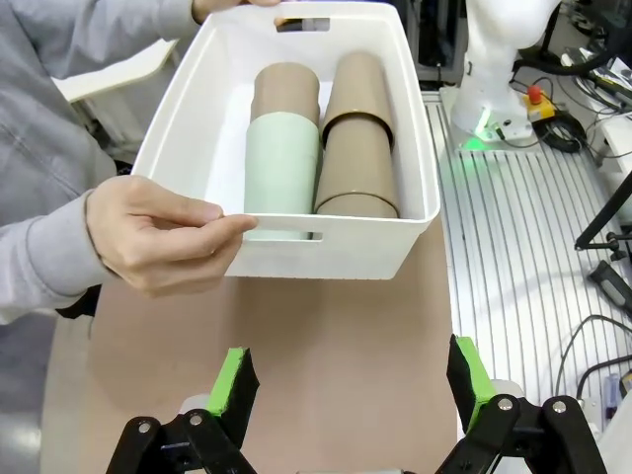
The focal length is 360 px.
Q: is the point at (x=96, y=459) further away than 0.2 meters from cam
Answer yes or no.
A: yes
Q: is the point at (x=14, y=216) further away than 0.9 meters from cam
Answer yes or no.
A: no
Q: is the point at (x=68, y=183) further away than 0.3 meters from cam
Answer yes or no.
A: yes
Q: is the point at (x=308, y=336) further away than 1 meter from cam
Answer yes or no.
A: no
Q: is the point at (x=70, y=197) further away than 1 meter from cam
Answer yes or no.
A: no
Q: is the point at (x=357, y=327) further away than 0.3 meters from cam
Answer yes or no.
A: yes
